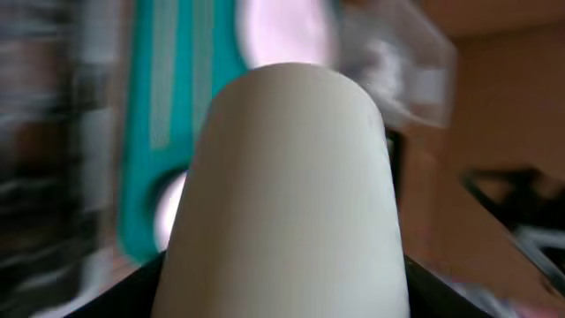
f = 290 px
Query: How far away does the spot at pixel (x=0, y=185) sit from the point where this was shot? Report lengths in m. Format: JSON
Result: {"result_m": 0.220}
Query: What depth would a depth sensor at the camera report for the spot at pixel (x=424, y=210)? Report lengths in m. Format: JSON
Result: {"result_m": 0.850}
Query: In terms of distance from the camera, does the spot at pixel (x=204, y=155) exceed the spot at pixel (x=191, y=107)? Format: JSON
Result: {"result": false}
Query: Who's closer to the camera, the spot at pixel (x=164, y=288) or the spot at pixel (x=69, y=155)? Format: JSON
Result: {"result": "spot at pixel (x=164, y=288)"}
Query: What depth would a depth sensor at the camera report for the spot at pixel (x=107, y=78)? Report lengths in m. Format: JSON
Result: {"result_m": 0.263}
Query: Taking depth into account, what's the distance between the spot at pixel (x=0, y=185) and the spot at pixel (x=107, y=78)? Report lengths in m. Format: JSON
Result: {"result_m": 0.118}
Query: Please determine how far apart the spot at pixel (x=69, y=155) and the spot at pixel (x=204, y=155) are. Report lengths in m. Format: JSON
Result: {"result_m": 0.234}
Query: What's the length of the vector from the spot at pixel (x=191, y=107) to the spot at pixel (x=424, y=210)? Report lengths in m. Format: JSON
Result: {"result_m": 0.770}
